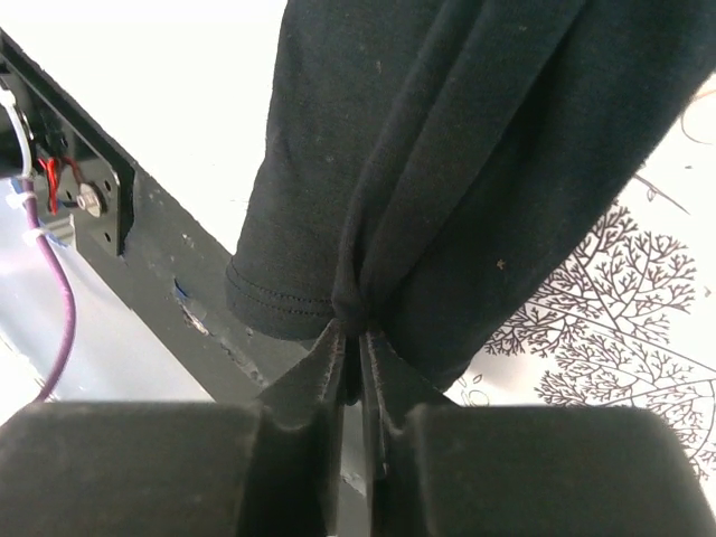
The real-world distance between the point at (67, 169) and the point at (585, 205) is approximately 27.5 cm.
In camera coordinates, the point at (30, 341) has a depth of 53.8 cm.
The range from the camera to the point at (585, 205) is 10.1 cm.
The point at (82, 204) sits 25.2 cm from the camera.
